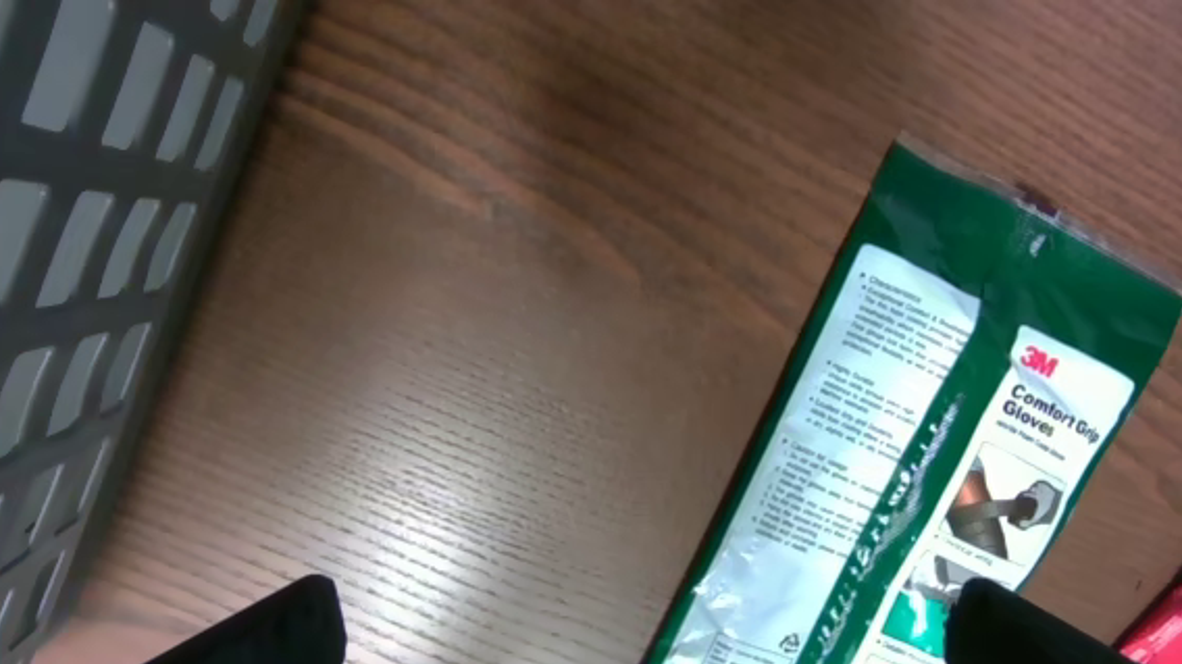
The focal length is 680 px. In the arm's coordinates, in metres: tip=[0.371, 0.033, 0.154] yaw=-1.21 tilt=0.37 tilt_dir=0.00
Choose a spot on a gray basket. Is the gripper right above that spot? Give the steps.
Gray basket: at (119, 84)
Going straight down, the gripper lands at: (577, 419)
Offset right in the picture: about -0.098 m
Offset up in the picture: about 0.087 m
Picture right, in the arm's axes = (cos(yaw), sin(yaw)) = (cos(-1.21), sin(-1.21)) = (0.353, -0.936)
Picture up, in the arm's axes = (-sin(yaw), cos(yaw)) = (0.936, 0.353)
Move = offset right * picture right + offset up * picture up = -0.098 * (0.353, -0.936) + 0.087 * (0.936, 0.353) = (0.047, 0.122) m
Goal = tip + move = (0.371, 0.033) + (0.047, 0.122) = (0.418, 0.155) m
Distance to move = sqrt(0.047^2 + 0.122^2) = 0.131 m
Lined up (within 0.02 m)? 0.131 >= 0.02, so no
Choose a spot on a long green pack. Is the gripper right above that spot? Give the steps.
Long green pack: at (983, 342)
Going straight down, the gripper lands at: (577, 419)
Offset right in the picture: about 0.151 m
Offset up in the picture: about 0.031 m
Picture right, in the arm's axes = (cos(yaw), sin(yaw)) = (cos(-1.21), sin(-1.21)) = (0.353, -0.936)
Picture up, in the arm's axes = (-sin(yaw), cos(yaw)) = (0.936, 0.353)
Move = offset right * picture right + offset up * picture up = 0.151 * (0.353, -0.936) + 0.031 * (0.936, 0.353) = (0.082, -0.130) m
Goal = tip + move = (0.371, 0.033) + (0.082, -0.130) = (0.453, -0.097) m
Distance to move = sqrt(0.082^2 + (-0.130)^2) = 0.154 m
Lined up (within 0.02 m)? 0.154 >= 0.02, so no
